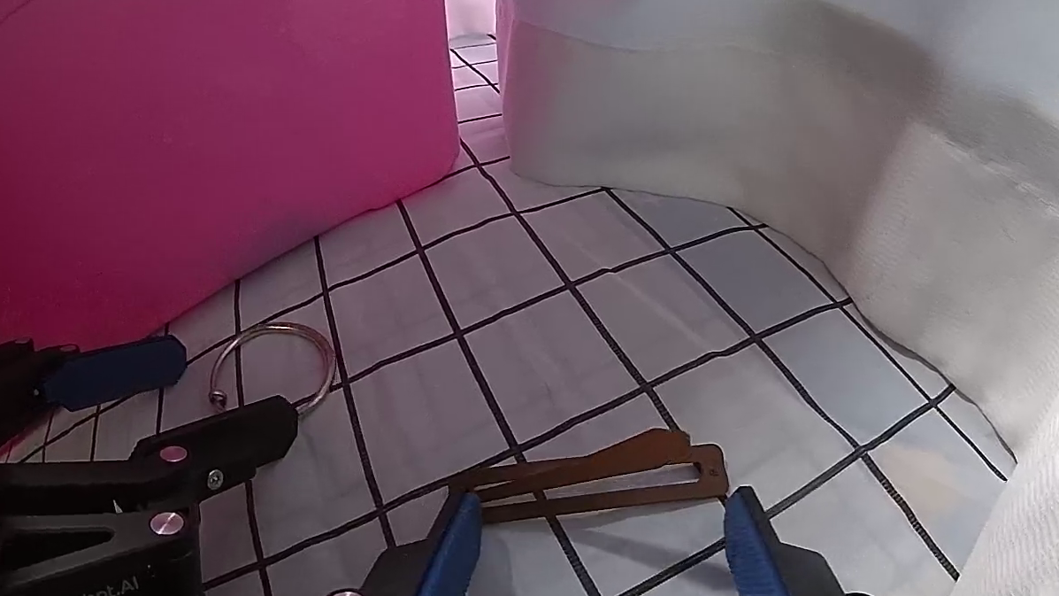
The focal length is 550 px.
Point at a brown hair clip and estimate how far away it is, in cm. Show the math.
Location: (598, 475)
Endpoints: (463, 492), (724, 459)
Size in the image = √((724 − 463)² + (492 − 459)²) = 263 px
True size ≈ 6.6 cm
Distance from the camera = focal length × true size ÷ size in the image = 550 × 6.6 ÷ 263 = 13.8 cm
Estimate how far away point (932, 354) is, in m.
0.15
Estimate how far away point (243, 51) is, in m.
0.12
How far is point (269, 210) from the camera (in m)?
0.17
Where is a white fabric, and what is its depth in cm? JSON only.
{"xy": [907, 81], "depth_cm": 11.9}
